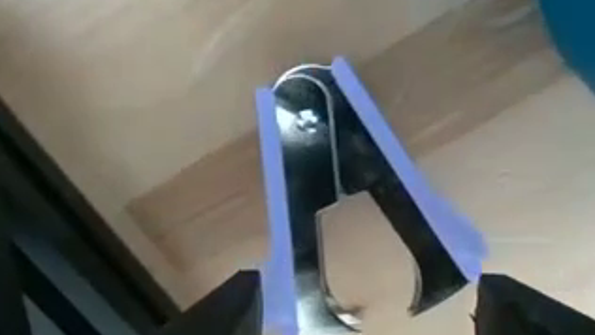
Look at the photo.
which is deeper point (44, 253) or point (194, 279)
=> Point (194, 279)
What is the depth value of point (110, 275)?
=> About 141mm
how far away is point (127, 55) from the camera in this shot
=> About 139mm
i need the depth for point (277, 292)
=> About 117mm
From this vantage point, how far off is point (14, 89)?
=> About 142mm
